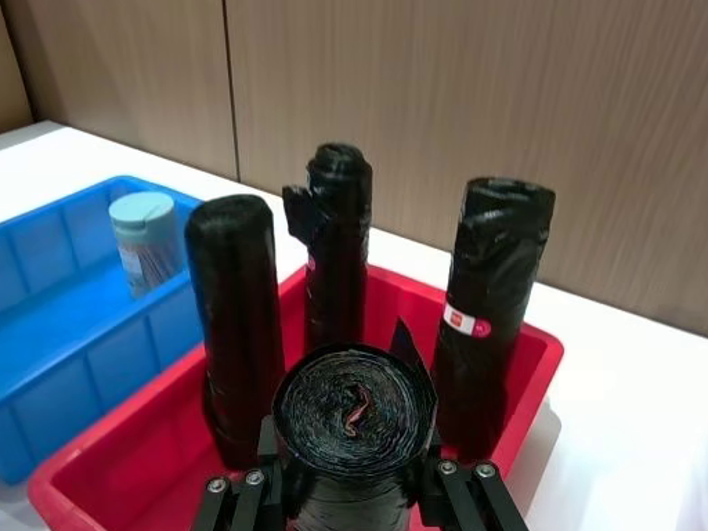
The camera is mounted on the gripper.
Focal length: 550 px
- For this image, determine the depth of the black wrapped roll located at 351,429. A rough figure will do.
- From the lens, the black wrapped roll located at 351,429 is about 134 mm away.
- distance the black wrapped roll located at 351,429 and the point at 281,57
A rough figure will do.
- In the real scene, the black wrapped roll located at 351,429 and the point at 281,57 are separated by 475 mm, point to point.
- Between the point at 190,246 and the red plastic tray located at 138,476, what's the distance? A rough figure will do.
- The point at 190,246 and the red plastic tray located at 138,476 sit about 131 mm from each other.
- Give an estimate of the distance between the point at 220,132 and the point at 667,502. A rough figure will do.
- Going straight from the point at 220,132 to the point at 667,502 covers 539 mm.
- what is the distance from camera to the red plastic tray located at 138,476 minus the distance to the point at 338,416
A rough figure will do.
- In this image, the red plastic tray located at 138,476 is behind the point at 338,416 by roughly 144 mm.
